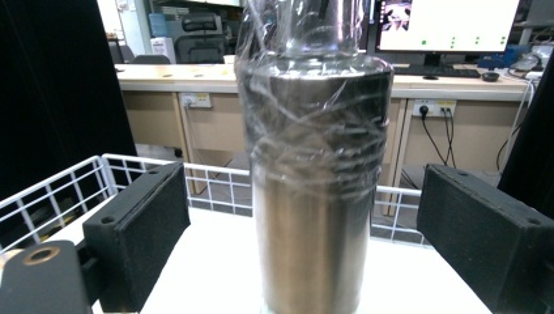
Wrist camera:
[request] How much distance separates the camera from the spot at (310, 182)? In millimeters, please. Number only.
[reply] 101
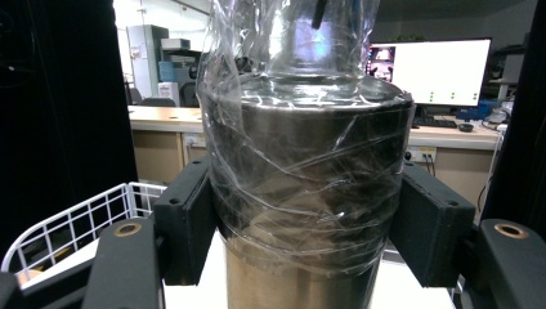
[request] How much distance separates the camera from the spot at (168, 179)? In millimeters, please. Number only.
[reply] 1799
